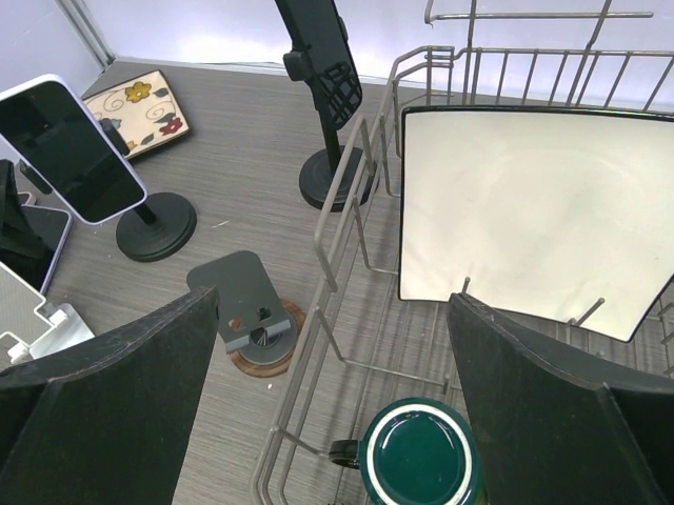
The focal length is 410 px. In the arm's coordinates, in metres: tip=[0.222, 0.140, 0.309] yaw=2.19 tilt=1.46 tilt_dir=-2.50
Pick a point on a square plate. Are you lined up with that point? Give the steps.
Square plate: pixel (539, 204)
Going straight down, the gripper lands at: (371, 413)
Offset right in the picture ≈ 0.134 m
Offset up in the picture ≈ 0.129 m
Picture right, in the arm's axes = (cos(yaw), sin(yaw)) = (cos(2.19), sin(2.19)) = (-0.580, 0.814)
Picture up, in the arm's axes = (-sin(yaw), cos(yaw)) = (-0.814, -0.580)
Move = offset right * picture right + offset up * picture up = 0.134 * (-0.580, 0.814) + 0.129 * (-0.814, -0.580) = (-0.183, 0.034) m
Target = tip + move = (0.222, 0.140) + (-0.183, 0.034) = (0.039, 0.174) m
Length of the move = sqrt((-0.183)^2 + 0.034^2) = 0.186 m
Lined up (within 0.02 m)? 0.186 >= 0.02, so no
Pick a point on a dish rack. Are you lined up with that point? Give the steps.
Dish rack: pixel (373, 349)
Going straight down, the gripper lands at: (371, 413)
Offset right in the picture ≈ -0.004 m
Offset up in the picture ≈ 0.090 m
Picture right, in the arm's axes = (cos(yaw), sin(yaw)) = (cos(2.19), sin(2.19)) = (-0.580, 0.814)
Picture up, in the arm's axes = (-sin(yaw), cos(yaw)) = (-0.814, -0.580)
Move = offset right * picture right + offset up * picture up = -0.004 * (-0.580, 0.814) + 0.090 * (-0.814, -0.580) = (-0.071, -0.055) m
Target = tip + move = (0.222, 0.140) + (-0.071, -0.055) = (0.151, 0.085) m
Length of the move = sqrt((-0.071)^2 + (-0.055)^2) = 0.090 m
Lined up (within 0.02 m)? 0.090 >= 0.02, so no
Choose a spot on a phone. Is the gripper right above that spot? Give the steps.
Phone: pixel (53, 130)
Going straight down, the gripper lands at: (371, 413)
Offset right in the picture ≈ -0.277 m
Offset up in the picture ≈ 0.230 m
Picture right, in the arm's axes = (cos(yaw), sin(yaw)) = (cos(2.19), sin(2.19)) = (-0.580, 0.814)
Picture up, in the arm's axes = (-sin(yaw), cos(yaw)) = (-0.814, -0.580)
Move = offset right * picture right + offset up * picture up = -0.277 * (-0.580, 0.814) + 0.230 * (-0.814, -0.580) = (-0.027, -0.359) m
Target = tip + move = (0.222, 0.140) + (-0.027, -0.359) = (0.195, -0.219) m
Length of the move = sqrt((-0.027)^2 + (-0.359)^2) = 0.360 m
Lined up (within 0.02 m)? 0.360 >= 0.02, so no
